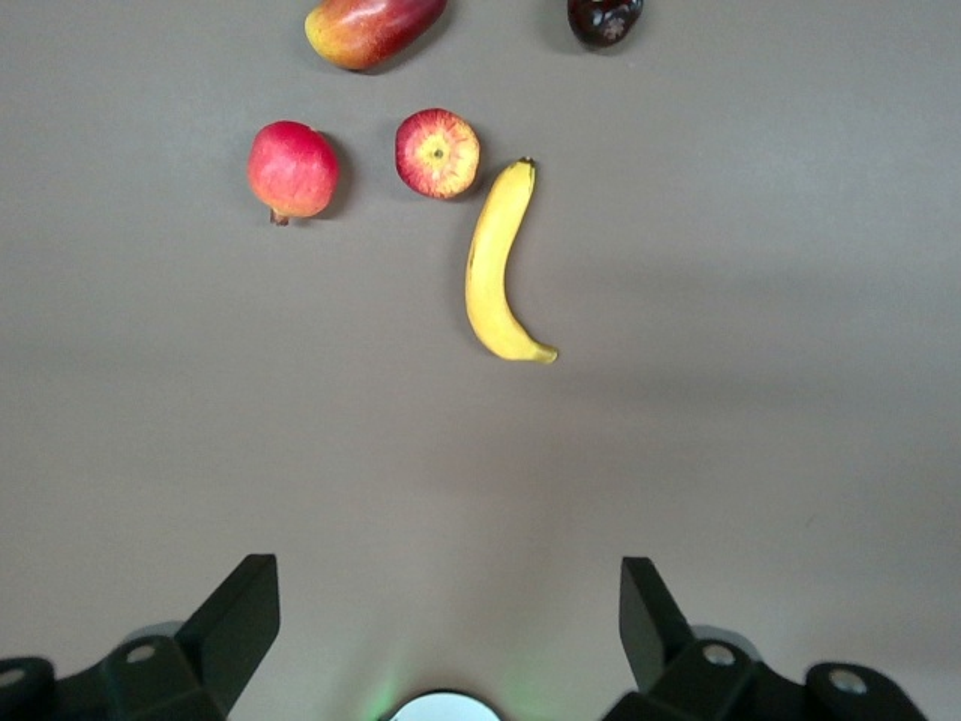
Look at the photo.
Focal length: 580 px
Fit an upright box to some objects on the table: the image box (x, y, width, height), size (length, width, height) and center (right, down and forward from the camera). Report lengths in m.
1. yellow banana: [465, 158, 92, 206], [0.187, 0.075, 0.039], [0.023, -0.086, 0.545] m

